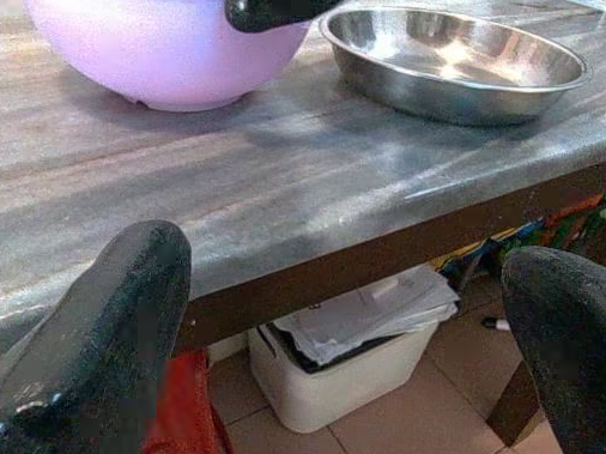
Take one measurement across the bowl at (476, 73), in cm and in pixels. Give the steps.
Physical span ≈ 12.5 cm
Opposite edges: (331, 41), (563, 92)
Span in the image = √((563 - 331)² + (92 - 41)²) = 238 px
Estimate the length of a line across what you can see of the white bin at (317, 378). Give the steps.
Physical span ≈ 30.1 cm
Opposite edges: (257, 380), (410, 375)
Span in the image = √((410 - 257)² + (380 - 375)²) = 153 px
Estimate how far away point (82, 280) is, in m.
0.073
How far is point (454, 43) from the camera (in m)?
0.324
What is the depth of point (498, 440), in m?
0.918
